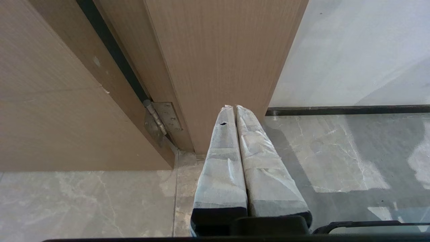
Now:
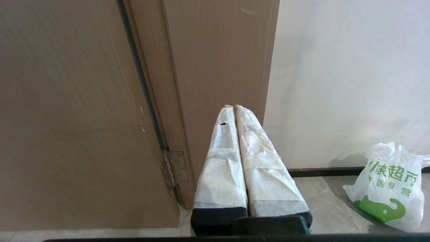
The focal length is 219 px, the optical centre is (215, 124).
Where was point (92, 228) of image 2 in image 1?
[83, 170]
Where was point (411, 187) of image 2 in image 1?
out of view
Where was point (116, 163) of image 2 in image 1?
[84, 124]
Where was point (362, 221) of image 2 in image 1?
[366, 164]
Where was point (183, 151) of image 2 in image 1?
[171, 101]
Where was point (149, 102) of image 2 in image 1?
[111, 44]
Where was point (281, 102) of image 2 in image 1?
[306, 31]
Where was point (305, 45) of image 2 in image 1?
out of view
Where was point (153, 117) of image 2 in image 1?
[122, 65]
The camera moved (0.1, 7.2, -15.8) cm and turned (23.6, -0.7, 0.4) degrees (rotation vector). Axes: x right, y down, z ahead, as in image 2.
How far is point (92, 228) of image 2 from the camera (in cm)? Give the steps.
In image 1: (83, 170)
Lens distortion: small
With the camera's turn undone = (83, 170) rotated by (-23.6, 0.7, -0.4) degrees = (61, 280)
Disparity in y = 280 - 228 = 52 px
Pixels from centre = 280 - 124 = 156 px
Depth = (focal length · move down - pixels from centre · move ahead) / disparity = (219 · 7.2 - 156 · (-15.8)) / 52 = (1576.8 - (-2464.8)) / 52 = 4041.6 / 52 = 77.7 cm
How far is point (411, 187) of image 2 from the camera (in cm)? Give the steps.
In image 1: out of view, so can't triangulate
Estimated depth ≈ 68.0 cm
